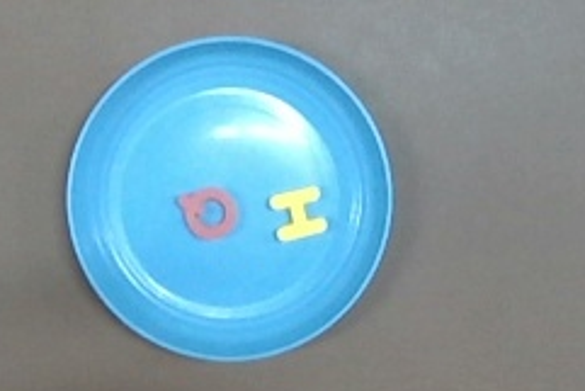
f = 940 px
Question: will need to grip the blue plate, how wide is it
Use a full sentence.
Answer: The estimated width of the blue plate is 19.7 cm.

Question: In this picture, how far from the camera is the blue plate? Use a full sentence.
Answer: The distance from the camera to the blue plate is 58.7 cm.

